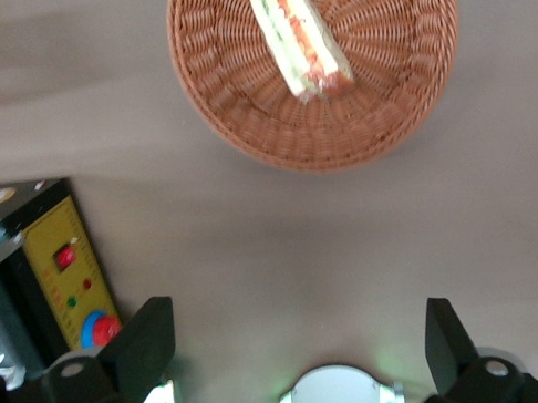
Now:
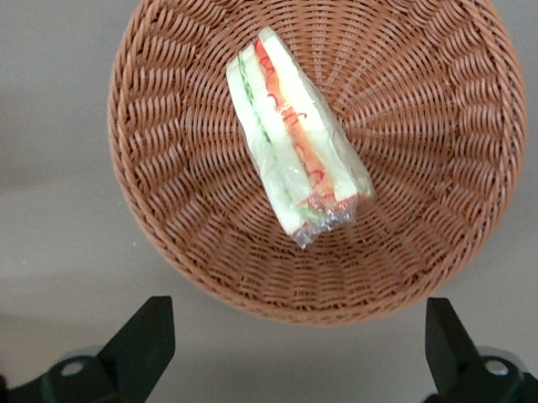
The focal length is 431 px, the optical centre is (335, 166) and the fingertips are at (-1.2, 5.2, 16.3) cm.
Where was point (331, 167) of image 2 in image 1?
[322, 55]
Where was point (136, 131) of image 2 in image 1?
[187, 35]
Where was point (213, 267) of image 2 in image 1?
[242, 134]
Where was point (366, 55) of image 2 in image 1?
out of view
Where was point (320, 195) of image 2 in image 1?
[315, 71]
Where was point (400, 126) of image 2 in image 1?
[372, 31]
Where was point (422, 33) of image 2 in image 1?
out of view
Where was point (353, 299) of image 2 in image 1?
[340, 154]
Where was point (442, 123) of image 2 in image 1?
[403, 28]
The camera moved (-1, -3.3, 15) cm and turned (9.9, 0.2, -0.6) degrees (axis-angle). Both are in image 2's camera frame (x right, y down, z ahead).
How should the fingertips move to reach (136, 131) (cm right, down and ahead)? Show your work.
Match in image 1: (187, 35)
Lens distortion: small
Corrected for the turn = (187, 35) rotated by (-9.9, -0.2, 0.6) degrees = (192, 111)
Parallax in x = 192 - 136 = 56 px
Pixels from centre = 192 - 335 = -143 px
Depth = (focal length · move right - pixels from centre · move ahead) / parallax = (431 · (-1) - (-143) · 15) / 56 = (-431 - (-2145)) / 56 = 1714 / 56 = 30.6 cm
Right of the camera = (x - centre x) · depth / focal length = (136 - 335) · 30.6 / 431 = -14.1 cm
Down from the camera = (y - centre y) · depth / focal length = (131 - 166) · 30.6 / 431 = -2.5 cm
Offset = (right, down, depth) - fingertips = (-14.1, -2.5, 30.6) - (-1.2, 5.2, 16.3) = (-12.9, -7.7, 14.3) cm
Between the fingers? no
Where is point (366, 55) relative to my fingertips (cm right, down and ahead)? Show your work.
Match in image 1: out of view, so can't triangulate
Depth by eye ≈ 32.4 cm
Right of the camera = (x - centre x) · depth / focal length = (366 - 335) · 32.4 / 431 = 2.3 cm
Down from the camera = (y - centre y) · depth / focal length = (55 - 166) · 32.4 / 431 = -8.3 cm
Offset = (right, down, depth) - fingertips = (2.3, -8.3, 32.4) - (-1.2, 5.2, 16.3) = (3.5, -13.5, 16.1) cm
Between the fingers? no
